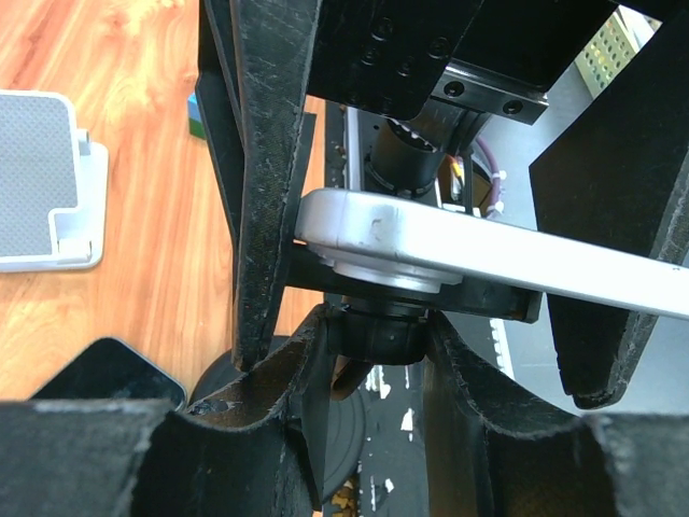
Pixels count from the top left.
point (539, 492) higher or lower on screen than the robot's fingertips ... Lower
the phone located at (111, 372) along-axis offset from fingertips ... 46 mm
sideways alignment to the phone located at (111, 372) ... Left: 167 mm
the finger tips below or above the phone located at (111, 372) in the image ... Above
